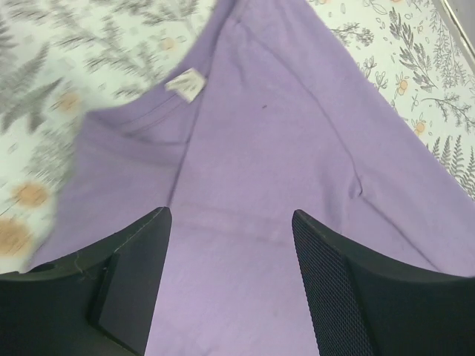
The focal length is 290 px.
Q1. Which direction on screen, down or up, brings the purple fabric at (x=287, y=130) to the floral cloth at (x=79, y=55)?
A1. Up

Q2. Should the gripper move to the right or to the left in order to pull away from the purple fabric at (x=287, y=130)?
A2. Left

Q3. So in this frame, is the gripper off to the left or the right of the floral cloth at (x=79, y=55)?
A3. Right

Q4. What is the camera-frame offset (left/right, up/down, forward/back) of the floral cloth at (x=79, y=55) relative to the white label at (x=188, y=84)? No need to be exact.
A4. Left: 8 centimetres, up: 1 centimetre and back: 3 centimetres

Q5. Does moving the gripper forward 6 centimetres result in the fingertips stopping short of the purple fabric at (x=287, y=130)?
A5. Yes

